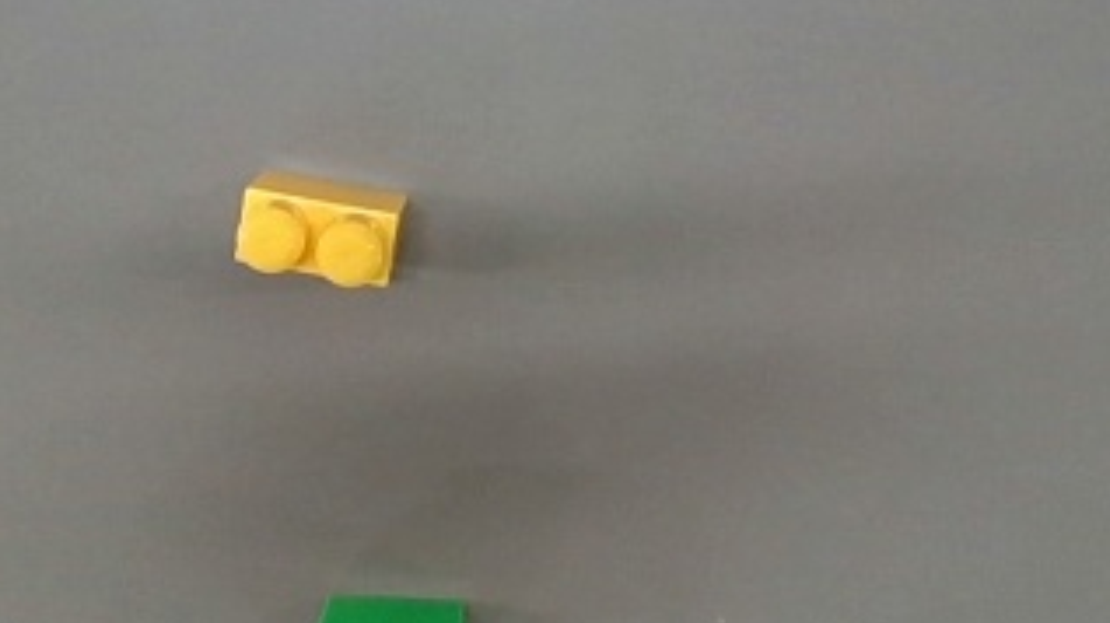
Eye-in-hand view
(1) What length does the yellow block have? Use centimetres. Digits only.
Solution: 6.0
